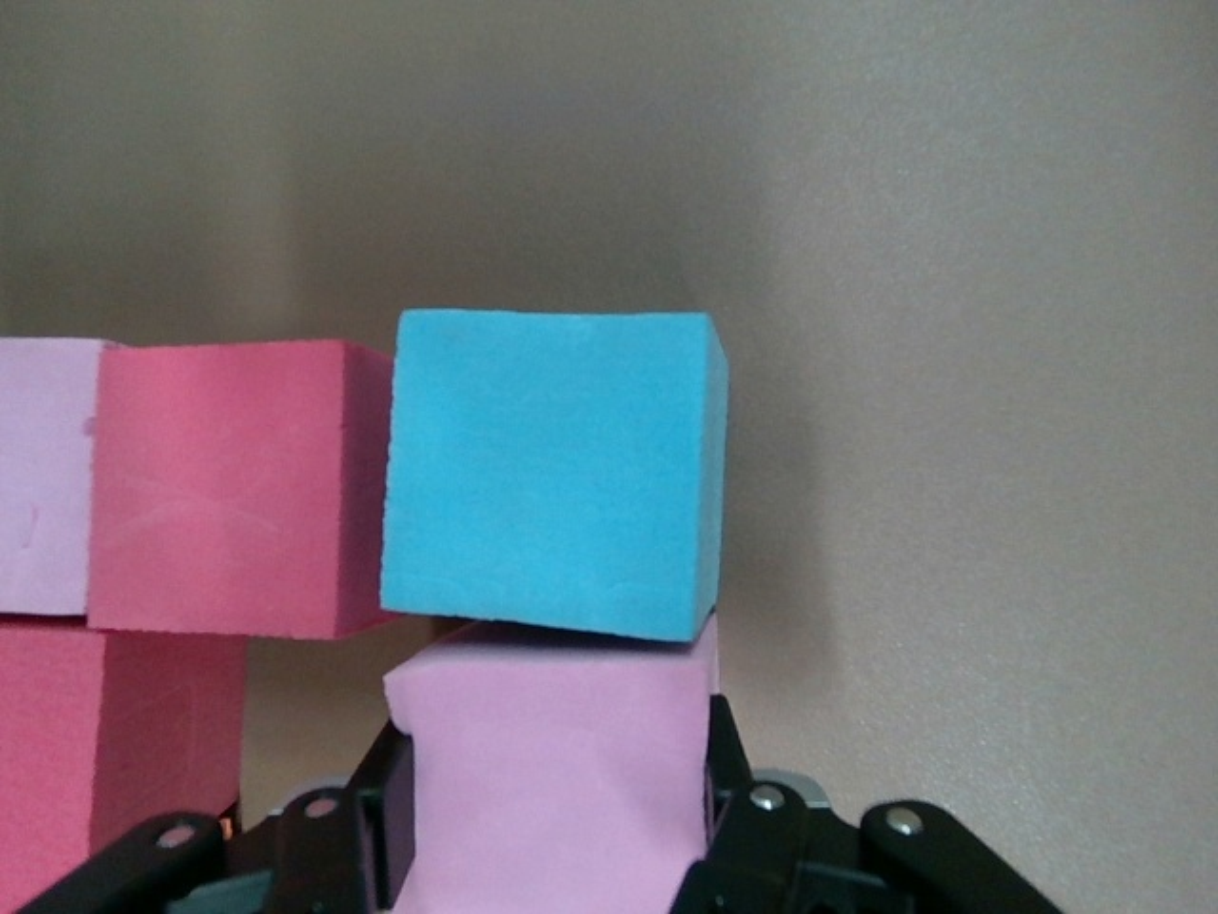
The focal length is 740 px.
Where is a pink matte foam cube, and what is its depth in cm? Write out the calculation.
Pixel: (48, 376)
Endpoints: (52, 339), (52, 615)
Span in the image = 615 - 339 = 276 px
Physical span ≈ 5.9 cm
Distance = focal length × physical span / span in the image = 740 × 5.9 / 276 = 15.8 cm
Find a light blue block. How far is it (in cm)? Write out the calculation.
Pixel: (556, 438)
Endpoints: (548, 625), (563, 315)
Span in the image = √((563 - 548)² + (625 - 315)²) = 310 px
Physical span ≈ 5.7 cm
Distance = focal length × physical span / span in the image = 740 × 5.7 / 310 = 13.6 cm
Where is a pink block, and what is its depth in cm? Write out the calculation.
Pixel: (560, 741)
Endpoints: (418, 772), (703, 765)
Span in the image = √((703 - 418)² + (772 - 765)²) = 285 px
Physical span ≈ 5.2 cm
Distance = focal length × physical span / span in the image = 740 × 5.2 / 285 = 13.5 cm
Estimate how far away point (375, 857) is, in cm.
12.0
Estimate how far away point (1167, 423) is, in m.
0.17
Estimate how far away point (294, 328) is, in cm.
21.4
